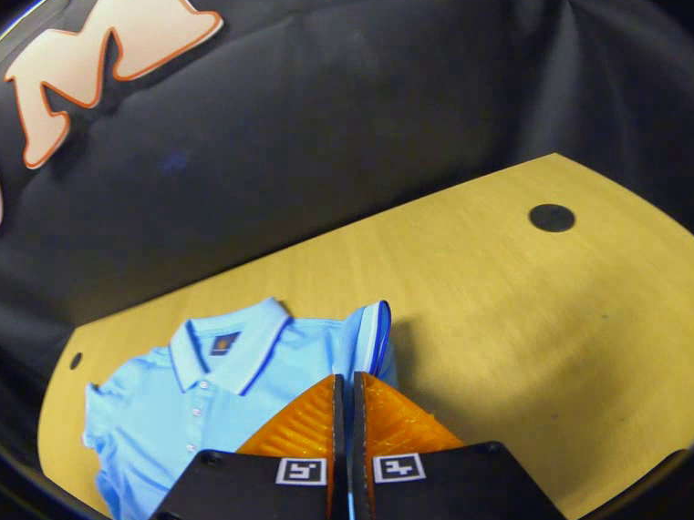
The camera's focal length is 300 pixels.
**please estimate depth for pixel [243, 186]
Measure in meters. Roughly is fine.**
Roughly 0.33 m from the viewpoint.

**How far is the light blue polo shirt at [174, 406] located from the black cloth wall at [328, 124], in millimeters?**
Estimated: 392 mm.

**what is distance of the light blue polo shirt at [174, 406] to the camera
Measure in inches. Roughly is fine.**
About 9 in.

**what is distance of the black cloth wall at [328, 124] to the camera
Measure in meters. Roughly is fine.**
It's roughly 0.30 m from the lens.

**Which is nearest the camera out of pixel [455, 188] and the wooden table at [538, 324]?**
The wooden table at [538, 324], by the look of it.

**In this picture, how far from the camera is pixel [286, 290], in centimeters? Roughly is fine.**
33 cm or so.

